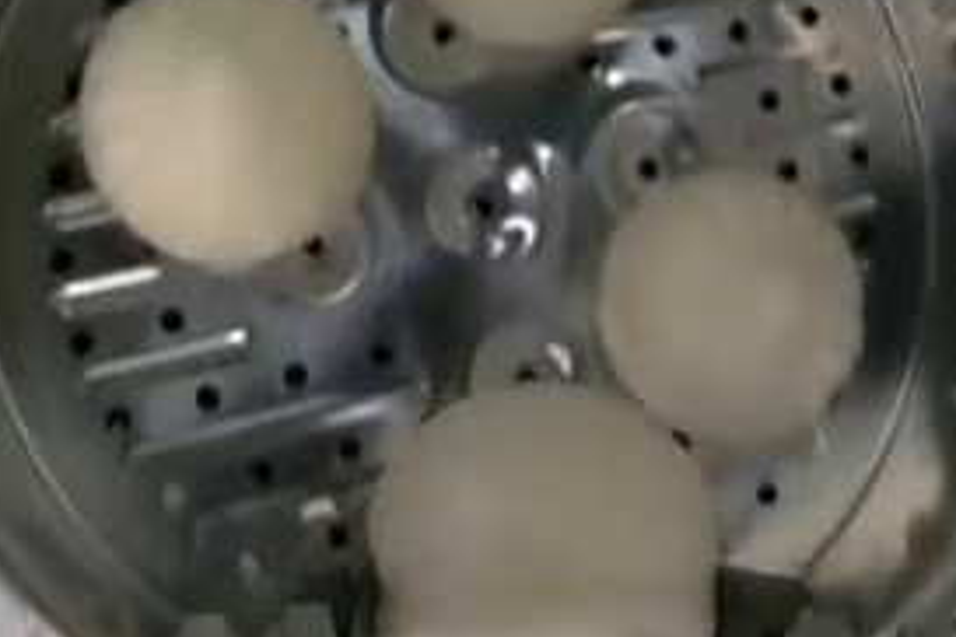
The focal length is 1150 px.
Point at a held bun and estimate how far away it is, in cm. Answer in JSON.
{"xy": [537, 537], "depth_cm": 23.1}
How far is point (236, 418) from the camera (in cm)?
31.6
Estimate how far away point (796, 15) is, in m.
0.345
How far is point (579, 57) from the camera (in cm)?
33.8
